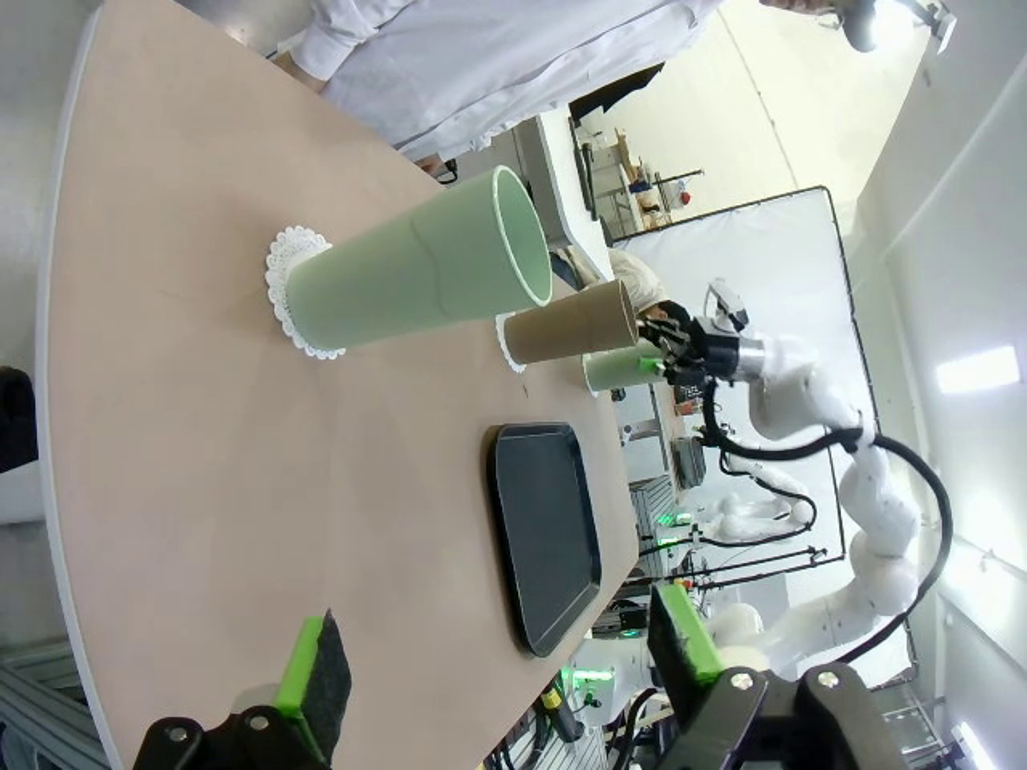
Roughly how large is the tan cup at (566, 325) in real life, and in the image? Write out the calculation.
True size ≈ 16.2 cm
Edge pixels: (506, 339), (631, 311)
Apparent size = √((631 − 506)² + (339 − 311)²) = 128 px
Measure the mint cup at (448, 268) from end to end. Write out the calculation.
True size ≈ 17.1 cm
Edge pixels: (302, 334), (540, 227)
Apparent size = √((540 − 302)² + (334 − 227)²) = 261 px
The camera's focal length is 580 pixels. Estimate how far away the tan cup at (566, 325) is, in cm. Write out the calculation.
Depth = focal length × true size / apparent size = 580 × 16.2 / 128 = 73.4 cm
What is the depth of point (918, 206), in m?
2.57
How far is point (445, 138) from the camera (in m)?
0.82
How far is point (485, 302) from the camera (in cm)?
32.5
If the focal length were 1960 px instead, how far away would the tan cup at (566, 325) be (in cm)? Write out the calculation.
Depth = focal length × true size / apparent size = 1960 × 16.2 / 128 = 248.1 cm
